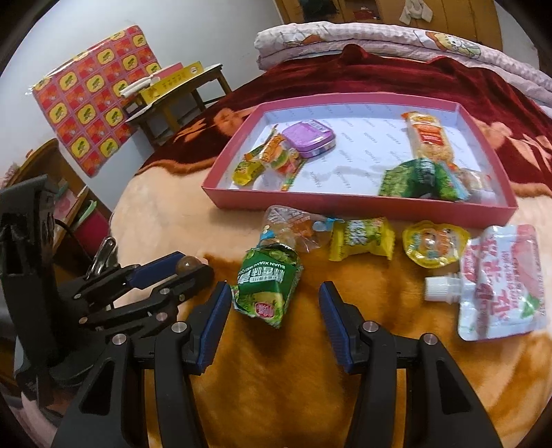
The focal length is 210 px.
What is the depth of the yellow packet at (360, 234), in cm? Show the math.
Real size ≈ 2.2 cm
Edge pixels: (360, 219), (362, 253)
Apparent size = sqrt((362 - 360)^2 + (253 - 219)^2) = 34 px
Distance from the camera = focal length * real size / apparent size = 210 * 2.2 / 34 = 13.6 cm
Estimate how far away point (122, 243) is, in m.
0.269
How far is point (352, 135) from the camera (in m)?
0.211
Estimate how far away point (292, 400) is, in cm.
9.9
